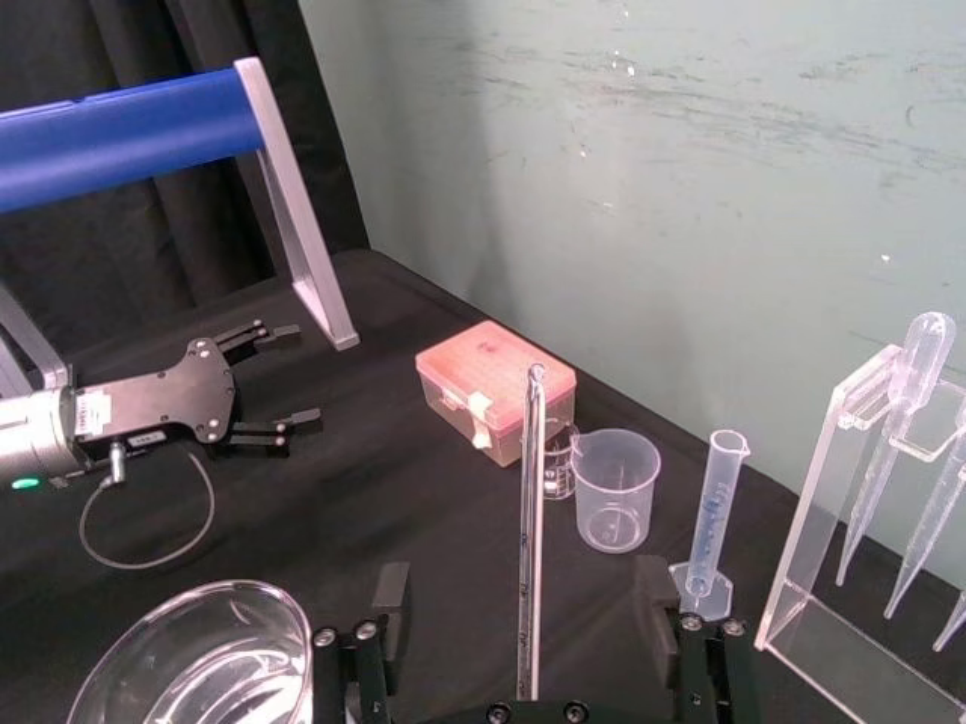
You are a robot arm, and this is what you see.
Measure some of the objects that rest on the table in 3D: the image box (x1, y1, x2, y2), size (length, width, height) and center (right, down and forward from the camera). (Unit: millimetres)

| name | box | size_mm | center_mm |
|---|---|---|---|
| clear plastic beaker | [572, 428, 661, 554] | [54, 53, 68] | [89, 89, 395] |

